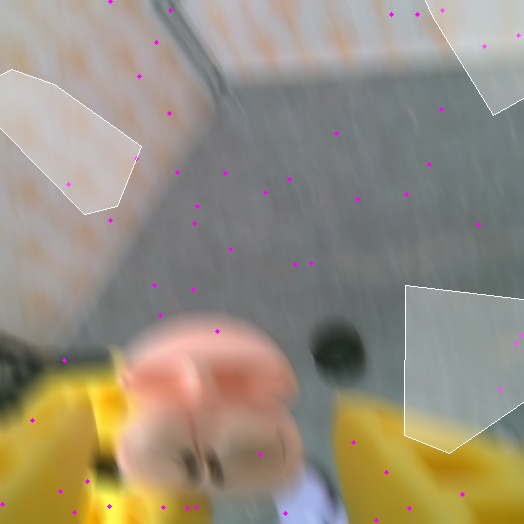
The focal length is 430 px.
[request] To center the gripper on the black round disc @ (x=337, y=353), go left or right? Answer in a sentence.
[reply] In the photo, the black round disc @ (x=337, y=353) is found to the right of the gripper.
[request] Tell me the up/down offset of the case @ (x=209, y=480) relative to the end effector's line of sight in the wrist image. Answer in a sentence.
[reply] In the wrist view, the vertical jog that puts the tool tip in line with the case @ (x=209, y=480) is 0.021 m down.
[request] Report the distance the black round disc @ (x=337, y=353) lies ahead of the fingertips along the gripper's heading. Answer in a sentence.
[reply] The black round disc @ (x=337, y=353) lies ahead of the gripper tips, along the gripper axis, by 0.256 m.
